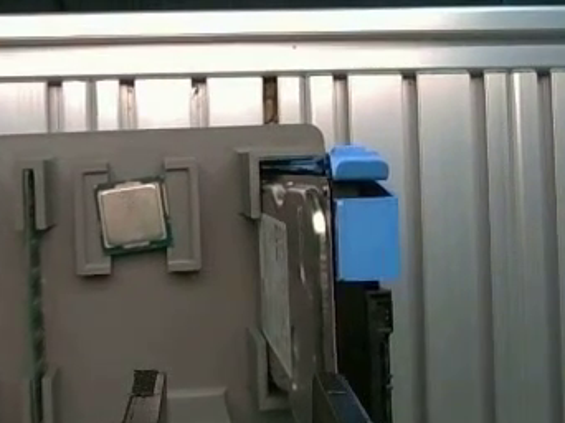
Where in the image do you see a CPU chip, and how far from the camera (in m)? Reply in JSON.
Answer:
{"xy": [131, 215], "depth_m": 0.335}

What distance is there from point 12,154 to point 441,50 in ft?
0.811

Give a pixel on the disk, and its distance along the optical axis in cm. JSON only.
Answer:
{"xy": [294, 260], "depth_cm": 25.1}

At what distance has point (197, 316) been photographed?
356 millimetres

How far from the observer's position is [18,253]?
33.7cm

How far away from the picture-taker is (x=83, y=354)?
1.141ft

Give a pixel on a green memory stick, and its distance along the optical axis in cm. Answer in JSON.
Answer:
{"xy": [35, 308], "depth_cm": 32.5}

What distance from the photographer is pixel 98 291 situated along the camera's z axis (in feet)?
1.137

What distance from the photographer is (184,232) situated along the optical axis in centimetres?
34.4

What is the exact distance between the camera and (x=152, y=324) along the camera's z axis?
35.3cm

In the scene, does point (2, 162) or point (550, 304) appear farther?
point (550, 304)

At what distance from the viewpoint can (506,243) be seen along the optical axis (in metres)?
0.393

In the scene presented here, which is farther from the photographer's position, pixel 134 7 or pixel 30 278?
pixel 134 7

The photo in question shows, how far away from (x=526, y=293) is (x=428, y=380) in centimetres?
7.5

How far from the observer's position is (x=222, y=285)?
1.172 feet

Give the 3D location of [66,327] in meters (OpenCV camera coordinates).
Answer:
(-0.116, 0.062, 0.345)

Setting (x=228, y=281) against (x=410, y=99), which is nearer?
(x=228, y=281)

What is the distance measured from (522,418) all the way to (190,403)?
0.192 metres

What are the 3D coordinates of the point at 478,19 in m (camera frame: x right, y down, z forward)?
(0.111, -0.111, 0.381)

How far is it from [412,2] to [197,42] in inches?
38.54
